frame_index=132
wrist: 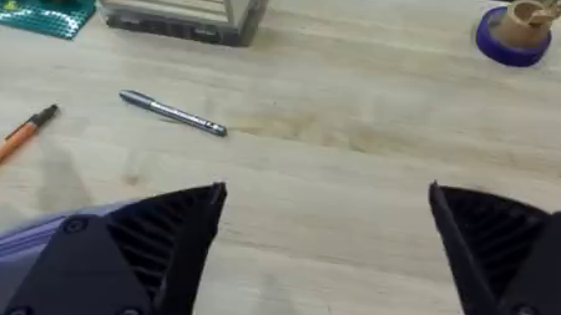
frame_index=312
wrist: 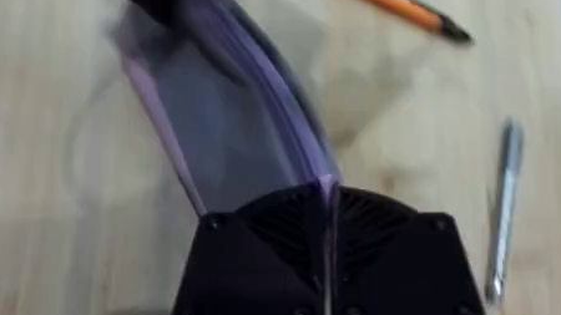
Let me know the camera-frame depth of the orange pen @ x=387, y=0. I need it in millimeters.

367 millimetres

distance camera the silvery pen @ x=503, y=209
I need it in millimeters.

344 millimetres

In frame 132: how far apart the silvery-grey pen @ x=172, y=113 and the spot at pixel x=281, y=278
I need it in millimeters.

239 millimetres

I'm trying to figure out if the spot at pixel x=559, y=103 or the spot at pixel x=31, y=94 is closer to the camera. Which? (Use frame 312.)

the spot at pixel x=31, y=94

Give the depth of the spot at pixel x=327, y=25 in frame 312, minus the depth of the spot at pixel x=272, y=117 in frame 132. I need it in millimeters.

-192 millimetres

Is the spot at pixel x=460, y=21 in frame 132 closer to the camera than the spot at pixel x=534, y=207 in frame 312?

no

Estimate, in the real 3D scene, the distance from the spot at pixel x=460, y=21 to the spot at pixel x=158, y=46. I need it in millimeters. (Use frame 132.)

424 millimetres

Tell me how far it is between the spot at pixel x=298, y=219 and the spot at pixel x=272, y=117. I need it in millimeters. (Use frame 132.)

139 millimetres

